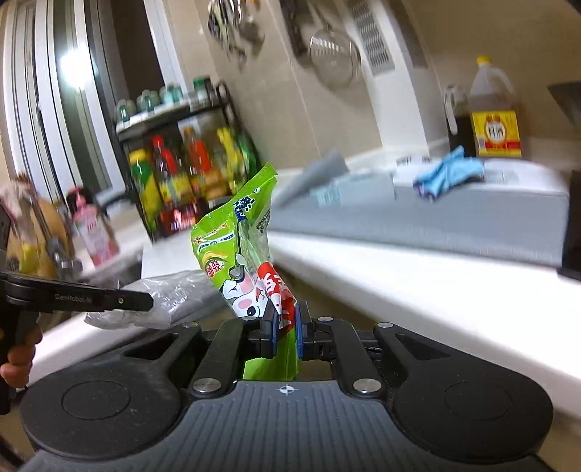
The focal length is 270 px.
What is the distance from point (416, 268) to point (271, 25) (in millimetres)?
629

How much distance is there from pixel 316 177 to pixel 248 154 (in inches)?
12.36

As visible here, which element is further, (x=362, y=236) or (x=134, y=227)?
(x=134, y=227)

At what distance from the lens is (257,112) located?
0.752 m

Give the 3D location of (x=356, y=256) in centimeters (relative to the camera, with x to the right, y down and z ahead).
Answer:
(7.7, 1.5, 31.0)

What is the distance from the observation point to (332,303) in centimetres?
37.8

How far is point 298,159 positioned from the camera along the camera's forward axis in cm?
69.5

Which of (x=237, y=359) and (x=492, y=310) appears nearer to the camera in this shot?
(x=237, y=359)

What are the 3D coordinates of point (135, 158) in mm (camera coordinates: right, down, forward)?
(-461, -253, 693)

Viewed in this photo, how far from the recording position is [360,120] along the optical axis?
2.145 feet

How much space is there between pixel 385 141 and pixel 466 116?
24.6 cm

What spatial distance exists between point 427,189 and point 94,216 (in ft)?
2.940

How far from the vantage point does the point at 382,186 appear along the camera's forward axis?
1.437 ft

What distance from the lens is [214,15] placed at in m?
0.646

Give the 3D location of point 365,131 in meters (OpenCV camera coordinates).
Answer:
(0.200, -0.297, 0.667)

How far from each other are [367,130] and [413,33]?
32.0 cm

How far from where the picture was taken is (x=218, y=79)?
869 millimetres

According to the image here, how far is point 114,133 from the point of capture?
67.1cm

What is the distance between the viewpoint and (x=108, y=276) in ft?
2.066

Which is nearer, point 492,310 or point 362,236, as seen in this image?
point 492,310

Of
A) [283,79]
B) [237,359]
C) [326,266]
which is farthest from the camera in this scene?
[283,79]

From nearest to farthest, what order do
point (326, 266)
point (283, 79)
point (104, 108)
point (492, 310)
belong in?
point (492, 310) → point (326, 266) → point (283, 79) → point (104, 108)

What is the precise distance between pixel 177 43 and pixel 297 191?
0.877 meters
